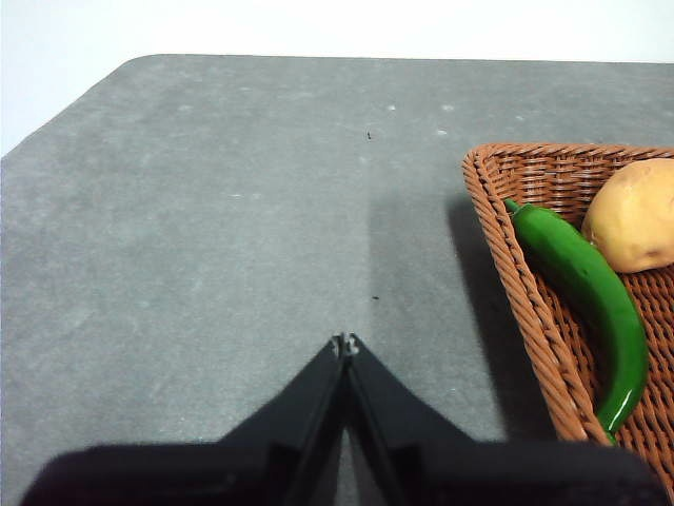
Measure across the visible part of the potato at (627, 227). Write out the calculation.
Real size ≈ 6.8 cm
Edges: (627, 164), (627, 272)
Size in pixels = 272 − 164 = 108 px
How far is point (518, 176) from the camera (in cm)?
33.9
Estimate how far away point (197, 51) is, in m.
0.701
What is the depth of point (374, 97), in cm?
58.1
